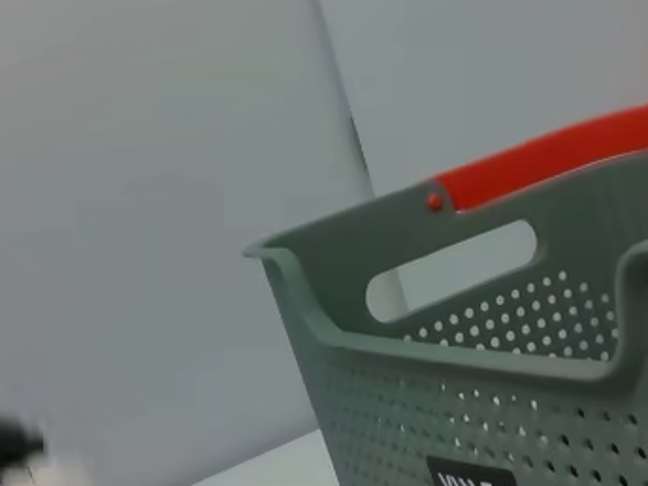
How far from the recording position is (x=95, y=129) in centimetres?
86.7

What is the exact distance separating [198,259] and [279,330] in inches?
3.55

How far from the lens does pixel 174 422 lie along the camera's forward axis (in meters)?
0.890

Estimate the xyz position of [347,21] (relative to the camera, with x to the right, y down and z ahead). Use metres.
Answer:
(0.019, -0.176, 0.909)

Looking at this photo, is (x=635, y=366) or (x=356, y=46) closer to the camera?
(x=635, y=366)

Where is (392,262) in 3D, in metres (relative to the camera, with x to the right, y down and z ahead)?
(0.036, 0.010, 0.599)

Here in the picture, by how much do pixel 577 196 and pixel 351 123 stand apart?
346 millimetres

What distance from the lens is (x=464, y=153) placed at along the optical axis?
83.3 centimetres

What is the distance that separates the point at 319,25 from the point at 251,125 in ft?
0.336

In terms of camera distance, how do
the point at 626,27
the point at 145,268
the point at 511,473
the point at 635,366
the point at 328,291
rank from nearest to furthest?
1. the point at 635,366
2. the point at 511,473
3. the point at 328,291
4. the point at 626,27
5. the point at 145,268

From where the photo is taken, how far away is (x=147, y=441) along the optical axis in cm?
88.1

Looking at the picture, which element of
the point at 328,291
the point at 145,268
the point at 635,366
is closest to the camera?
the point at 635,366

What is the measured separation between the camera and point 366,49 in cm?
89.9

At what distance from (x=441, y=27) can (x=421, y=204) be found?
0.786 ft

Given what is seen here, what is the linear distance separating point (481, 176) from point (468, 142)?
19.9cm

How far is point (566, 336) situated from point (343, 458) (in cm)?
18.1

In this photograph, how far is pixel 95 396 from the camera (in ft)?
2.840

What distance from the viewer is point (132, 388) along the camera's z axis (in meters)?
0.877

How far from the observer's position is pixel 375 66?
2.940 feet

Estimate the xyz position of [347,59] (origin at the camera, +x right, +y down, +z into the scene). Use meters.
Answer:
(0.019, -0.149, 0.928)

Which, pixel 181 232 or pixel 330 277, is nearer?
pixel 330 277

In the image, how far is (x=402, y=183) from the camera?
3.013 ft
